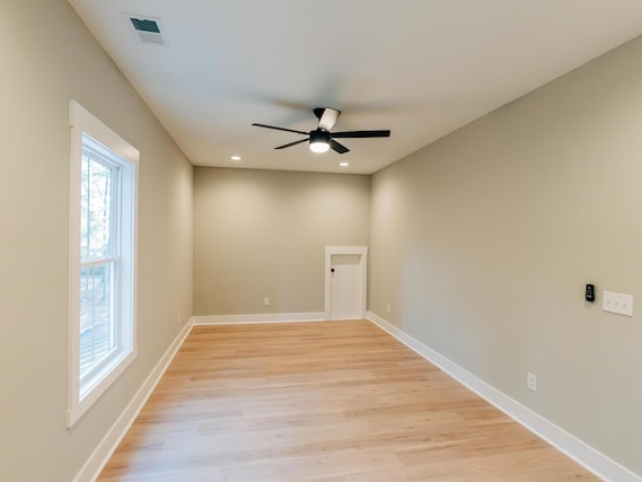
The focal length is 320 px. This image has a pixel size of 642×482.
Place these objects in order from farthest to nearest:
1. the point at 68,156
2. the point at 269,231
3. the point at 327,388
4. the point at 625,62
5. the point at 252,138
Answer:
the point at 269,231
the point at 252,138
the point at 327,388
the point at 625,62
the point at 68,156

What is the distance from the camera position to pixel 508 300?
283 cm

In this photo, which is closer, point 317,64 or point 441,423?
point 317,64

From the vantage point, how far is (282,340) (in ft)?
15.0

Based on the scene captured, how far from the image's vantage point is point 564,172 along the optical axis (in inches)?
92.4

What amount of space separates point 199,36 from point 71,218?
1230mm

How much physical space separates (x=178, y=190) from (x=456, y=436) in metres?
3.93

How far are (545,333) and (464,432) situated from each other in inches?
38.1

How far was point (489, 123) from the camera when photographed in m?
3.05

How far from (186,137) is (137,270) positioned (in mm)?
1814

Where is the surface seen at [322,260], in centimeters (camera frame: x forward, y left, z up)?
(568, -1, -34)

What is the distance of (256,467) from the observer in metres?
2.03

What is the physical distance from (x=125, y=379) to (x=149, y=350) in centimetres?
60

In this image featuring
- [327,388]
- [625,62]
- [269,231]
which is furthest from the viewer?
[269,231]

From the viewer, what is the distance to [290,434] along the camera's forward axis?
2394 mm

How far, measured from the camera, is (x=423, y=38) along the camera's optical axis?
6.18ft

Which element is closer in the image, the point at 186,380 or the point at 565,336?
the point at 565,336

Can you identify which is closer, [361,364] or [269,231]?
[361,364]

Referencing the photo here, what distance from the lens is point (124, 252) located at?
2.47 meters

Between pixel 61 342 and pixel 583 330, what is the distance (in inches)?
123

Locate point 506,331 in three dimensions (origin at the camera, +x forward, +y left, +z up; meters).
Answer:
(2.84, -1.59, -0.78)

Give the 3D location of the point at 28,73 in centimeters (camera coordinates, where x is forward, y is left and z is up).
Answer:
(131, 122, 70)

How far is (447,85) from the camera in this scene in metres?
2.46
